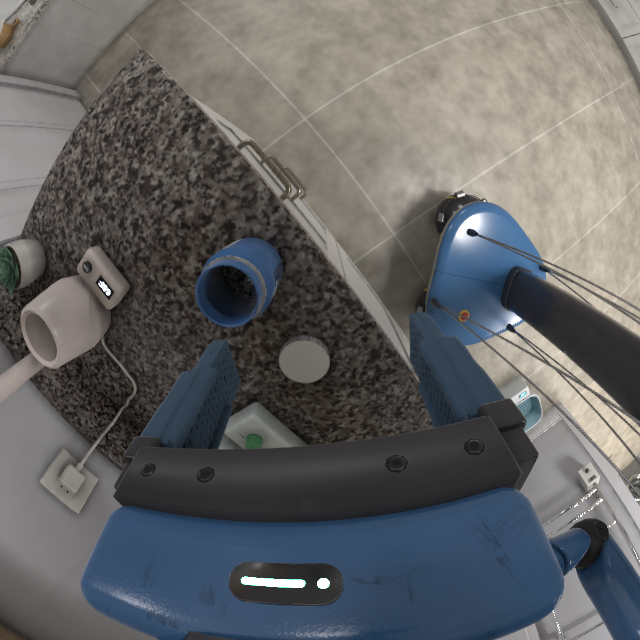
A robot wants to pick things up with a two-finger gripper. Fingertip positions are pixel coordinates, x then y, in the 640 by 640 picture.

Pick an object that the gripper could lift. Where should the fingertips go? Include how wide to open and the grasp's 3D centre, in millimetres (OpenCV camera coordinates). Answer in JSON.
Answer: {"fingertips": [[272, 354], [335, 361]], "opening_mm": 90, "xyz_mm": [-22, 53, 413]}

